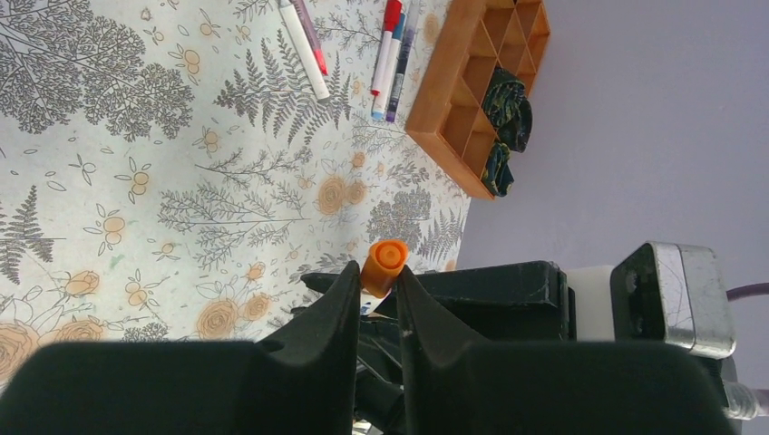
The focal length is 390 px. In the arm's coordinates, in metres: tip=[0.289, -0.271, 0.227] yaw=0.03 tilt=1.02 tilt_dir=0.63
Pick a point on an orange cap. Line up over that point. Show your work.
Orange cap: at (388, 251)
Where the gripper would land: (132, 179)
Gap right in the image ≈ -0.013 m (measured in the arm's xy plane; from this camera angle, the point appears right of the landing spot)
Gap up in the image ≈ 0.016 m (measured in the arm's xy plane; from this camera angle, the point appears below the landing spot)
Image right, in the arm's axes = (cos(yaw), sin(yaw)) = (cos(0.03), sin(0.03)) = (1.000, 0.030)
Image up, in the arm's axes = (-sin(yaw), cos(yaw)) = (-0.030, 1.000)
Move = gap right * image right + gap up * image up = -0.013 * (1.000, 0.030) + 0.016 * (-0.030, 1.000) = (-0.013, 0.016) m
Target = tip + move = (0.289, -0.271) + (-0.013, 0.016) = (0.276, -0.255) m
Distance to move = sqrt((-0.013)^2 + 0.016^2) = 0.021 m
Already lined up (within 0.02 m)? 0.021 >= 0.02, so no
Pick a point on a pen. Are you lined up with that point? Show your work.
Pen: at (409, 31)
Where the gripper would land: (132, 179)
Gap right in the image ≈ 0.332 m
Gap up in the image ≈ 0.115 m
Image right, in the arm's axes = (cos(yaw), sin(yaw)) = (cos(0.03), sin(0.03)) = (1.000, 0.030)
Image up, in the arm's axes = (-sin(yaw), cos(yaw)) = (-0.030, 1.000)
Move = gap right * image right + gap up * image up = 0.332 * (1.000, 0.030) + 0.115 * (-0.030, 1.000) = (0.329, 0.125) m
Target = tip + move = (0.289, -0.271) + (0.329, 0.125) = (0.618, -0.146) m
Distance to move = sqrt(0.329^2 + 0.125^2) = 0.352 m
Lined up (within 0.02 m)? 0.352 >= 0.02, so no
